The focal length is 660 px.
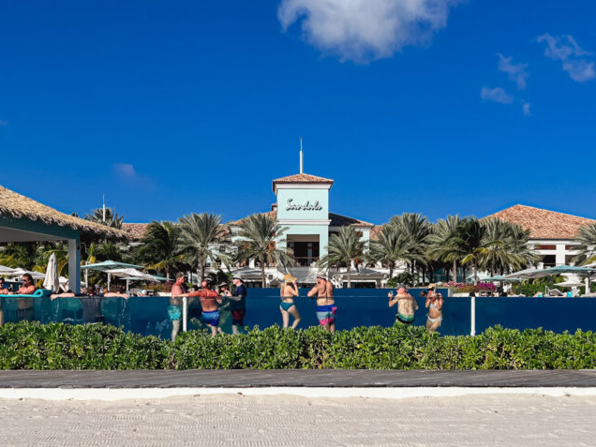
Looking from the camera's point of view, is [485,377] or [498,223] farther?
[498,223]

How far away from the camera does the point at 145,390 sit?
738 centimetres

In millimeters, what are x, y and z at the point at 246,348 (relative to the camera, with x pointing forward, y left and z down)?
(8946, 698, 1702)

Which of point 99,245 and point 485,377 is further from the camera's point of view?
point 99,245

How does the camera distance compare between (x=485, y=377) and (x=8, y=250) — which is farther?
(x=8, y=250)

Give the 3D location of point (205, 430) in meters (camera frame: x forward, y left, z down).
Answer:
(5.70, 0.81, 1.82)

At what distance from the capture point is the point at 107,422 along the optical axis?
238 inches

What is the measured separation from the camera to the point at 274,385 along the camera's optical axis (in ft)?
24.7

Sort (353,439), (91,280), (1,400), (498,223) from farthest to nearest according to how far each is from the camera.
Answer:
(498,223)
(91,280)
(1,400)
(353,439)

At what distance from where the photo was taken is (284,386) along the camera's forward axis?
7.53 meters

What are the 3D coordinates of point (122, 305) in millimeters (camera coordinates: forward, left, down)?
(11390, 3077, 1427)

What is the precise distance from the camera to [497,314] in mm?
15407

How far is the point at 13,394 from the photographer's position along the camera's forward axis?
284 inches

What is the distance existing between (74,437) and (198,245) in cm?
4130

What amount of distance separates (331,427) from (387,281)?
44.1 metres

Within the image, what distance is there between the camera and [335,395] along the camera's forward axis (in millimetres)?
7398

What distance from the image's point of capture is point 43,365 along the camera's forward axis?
345 inches

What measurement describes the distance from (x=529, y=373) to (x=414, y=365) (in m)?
1.46

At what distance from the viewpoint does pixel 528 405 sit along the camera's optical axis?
715 centimetres

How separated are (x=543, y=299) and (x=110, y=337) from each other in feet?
37.8

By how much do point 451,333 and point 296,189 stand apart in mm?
40008

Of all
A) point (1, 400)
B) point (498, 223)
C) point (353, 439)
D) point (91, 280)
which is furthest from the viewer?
point (498, 223)

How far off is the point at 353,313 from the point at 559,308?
5473mm
